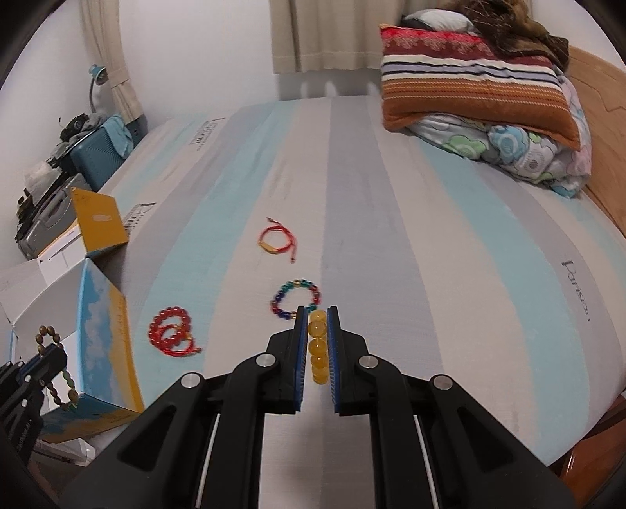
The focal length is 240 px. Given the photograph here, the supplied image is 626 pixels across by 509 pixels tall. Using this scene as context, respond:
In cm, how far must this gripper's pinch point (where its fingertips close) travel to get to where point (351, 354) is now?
5.1

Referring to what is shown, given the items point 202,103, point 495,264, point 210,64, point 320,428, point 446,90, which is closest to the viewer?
point 320,428

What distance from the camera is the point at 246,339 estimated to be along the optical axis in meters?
0.29

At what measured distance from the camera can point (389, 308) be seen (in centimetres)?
30.9

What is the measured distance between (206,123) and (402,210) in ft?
3.18

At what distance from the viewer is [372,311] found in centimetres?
30.9

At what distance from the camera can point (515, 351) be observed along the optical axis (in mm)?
234

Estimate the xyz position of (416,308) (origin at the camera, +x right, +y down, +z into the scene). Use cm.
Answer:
(13.3, 7.3, 30.4)

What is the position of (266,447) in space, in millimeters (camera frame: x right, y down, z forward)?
(-59, 215, 202)

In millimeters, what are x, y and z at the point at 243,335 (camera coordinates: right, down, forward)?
(-101, 107, 296)

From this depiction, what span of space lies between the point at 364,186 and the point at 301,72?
2.336 ft

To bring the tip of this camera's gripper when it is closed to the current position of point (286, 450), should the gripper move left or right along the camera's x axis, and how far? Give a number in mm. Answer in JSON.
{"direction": "left", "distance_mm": 37}

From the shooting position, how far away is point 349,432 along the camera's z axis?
0.21 meters

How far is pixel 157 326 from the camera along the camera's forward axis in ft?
0.99

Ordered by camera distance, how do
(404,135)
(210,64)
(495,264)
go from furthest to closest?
(210,64) → (404,135) → (495,264)

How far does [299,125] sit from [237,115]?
1.180 ft

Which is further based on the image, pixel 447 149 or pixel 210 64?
pixel 210 64

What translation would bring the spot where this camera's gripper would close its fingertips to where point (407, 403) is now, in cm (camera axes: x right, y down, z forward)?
(2.3, 0.4, -7.6)

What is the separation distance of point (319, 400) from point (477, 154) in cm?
78.1

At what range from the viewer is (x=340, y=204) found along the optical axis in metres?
0.47

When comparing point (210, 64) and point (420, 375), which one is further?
point (210, 64)

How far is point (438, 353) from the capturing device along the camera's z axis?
0.850 ft

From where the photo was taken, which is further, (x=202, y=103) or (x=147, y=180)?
(x=202, y=103)

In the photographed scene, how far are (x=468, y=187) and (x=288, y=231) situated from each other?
1.493ft

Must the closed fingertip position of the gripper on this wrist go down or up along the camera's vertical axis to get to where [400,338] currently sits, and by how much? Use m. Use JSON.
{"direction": "down", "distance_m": 0.069}

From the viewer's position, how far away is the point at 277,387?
6.5cm

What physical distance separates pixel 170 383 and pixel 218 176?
53.3 centimetres
